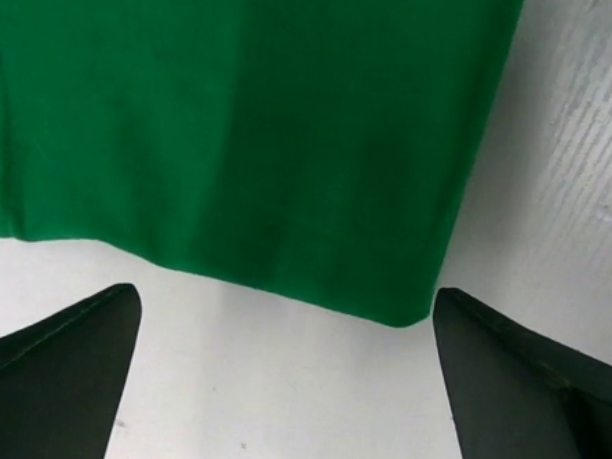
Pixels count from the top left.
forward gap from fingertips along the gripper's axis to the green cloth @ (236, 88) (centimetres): 5.4
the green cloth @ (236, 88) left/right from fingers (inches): left: 0.6
